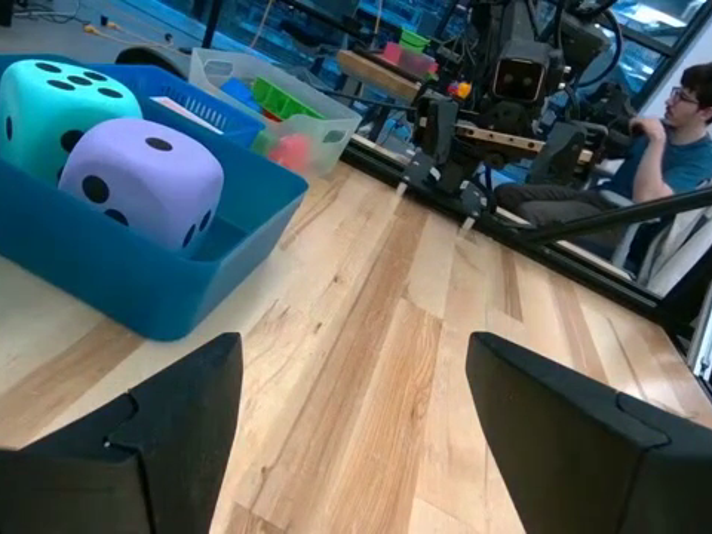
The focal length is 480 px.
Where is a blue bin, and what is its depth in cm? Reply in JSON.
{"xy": [149, 80], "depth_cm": 52.7}
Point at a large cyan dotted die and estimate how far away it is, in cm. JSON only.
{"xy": [60, 97], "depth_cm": 30.9}
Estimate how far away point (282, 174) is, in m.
0.41
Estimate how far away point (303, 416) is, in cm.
28.0
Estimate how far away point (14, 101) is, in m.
0.32
